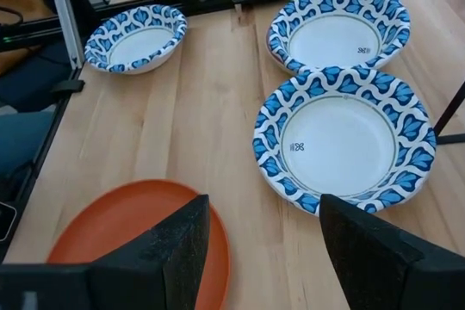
From the hand's current position, the orange plate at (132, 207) is to the left.
The gripper's vertical error to the orange plate, expressed in its own frame, is 0.114 m down.
Looking down the gripper's axis, the fingertips are behind the orange plate by 0.188 m.
